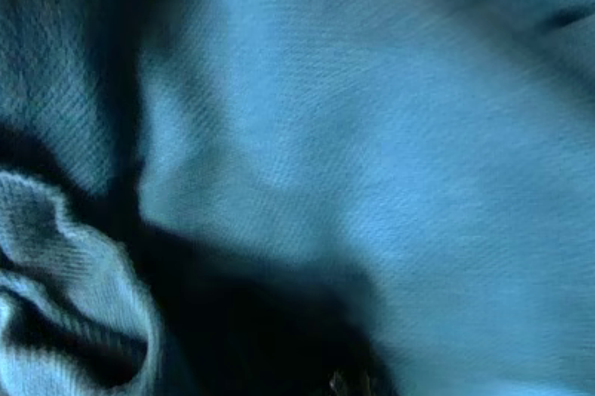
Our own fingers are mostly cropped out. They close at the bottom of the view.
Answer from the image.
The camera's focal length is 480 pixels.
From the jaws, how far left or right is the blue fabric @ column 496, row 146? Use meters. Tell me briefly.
Maybe 0.028 m to the right.
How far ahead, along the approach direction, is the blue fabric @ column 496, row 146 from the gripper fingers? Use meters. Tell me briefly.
Estimated 0.027 m.
